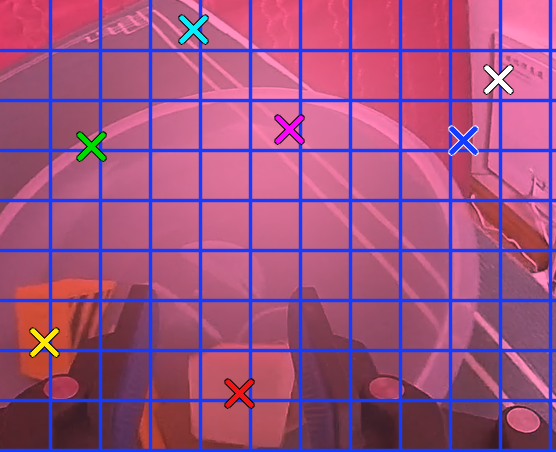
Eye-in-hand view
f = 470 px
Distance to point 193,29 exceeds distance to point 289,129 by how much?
160mm.
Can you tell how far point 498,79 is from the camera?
787mm.
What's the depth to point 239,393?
135mm.
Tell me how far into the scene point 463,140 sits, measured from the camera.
936mm.
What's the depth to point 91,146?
245mm.
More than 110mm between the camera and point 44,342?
Yes.
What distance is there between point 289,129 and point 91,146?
110mm.
